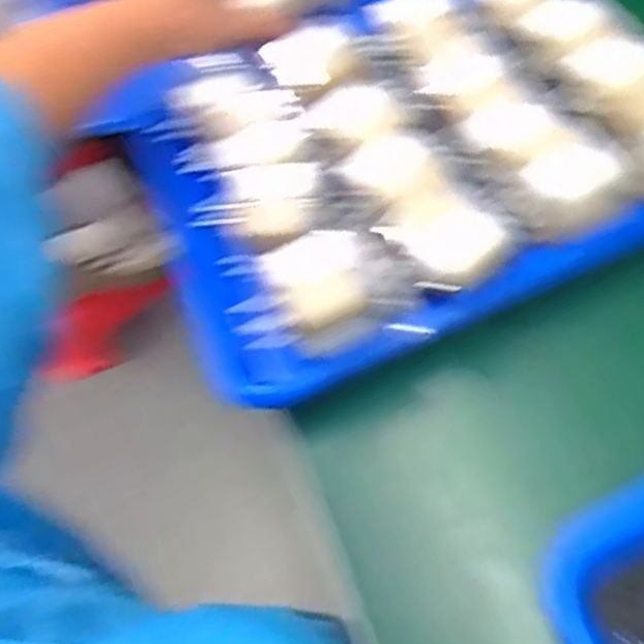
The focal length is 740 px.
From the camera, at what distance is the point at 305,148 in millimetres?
414

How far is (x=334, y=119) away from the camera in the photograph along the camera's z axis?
42.1cm

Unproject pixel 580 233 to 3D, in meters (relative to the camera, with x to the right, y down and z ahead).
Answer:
(0.144, -0.049, 0.385)

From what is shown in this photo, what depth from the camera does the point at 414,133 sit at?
408 mm

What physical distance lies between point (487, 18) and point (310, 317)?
22.5cm

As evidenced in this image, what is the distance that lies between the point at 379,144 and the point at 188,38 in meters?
0.176

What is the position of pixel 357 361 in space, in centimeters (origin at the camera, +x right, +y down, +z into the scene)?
(2.2, 1.9, 39.7)

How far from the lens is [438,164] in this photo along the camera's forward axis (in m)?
0.394

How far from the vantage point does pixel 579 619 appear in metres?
0.336

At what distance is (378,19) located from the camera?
465 millimetres

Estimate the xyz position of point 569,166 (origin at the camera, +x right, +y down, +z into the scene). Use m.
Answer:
(0.133, -0.084, 0.371)

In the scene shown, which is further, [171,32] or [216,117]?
[171,32]

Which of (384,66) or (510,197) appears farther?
(384,66)

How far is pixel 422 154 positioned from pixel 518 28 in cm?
11.6

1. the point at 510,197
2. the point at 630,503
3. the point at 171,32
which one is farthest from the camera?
the point at 171,32

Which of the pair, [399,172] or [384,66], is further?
[384,66]

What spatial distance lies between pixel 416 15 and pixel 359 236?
0.587 ft

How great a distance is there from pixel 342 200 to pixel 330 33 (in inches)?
5.45

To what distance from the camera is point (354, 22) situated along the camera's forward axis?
0.467 meters

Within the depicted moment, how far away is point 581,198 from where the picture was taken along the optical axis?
14.53 inches

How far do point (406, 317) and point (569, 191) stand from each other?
0.361 ft

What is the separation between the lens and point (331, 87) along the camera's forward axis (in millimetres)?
441

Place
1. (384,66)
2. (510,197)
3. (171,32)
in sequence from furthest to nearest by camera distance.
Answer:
1. (171,32)
2. (384,66)
3. (510,197)
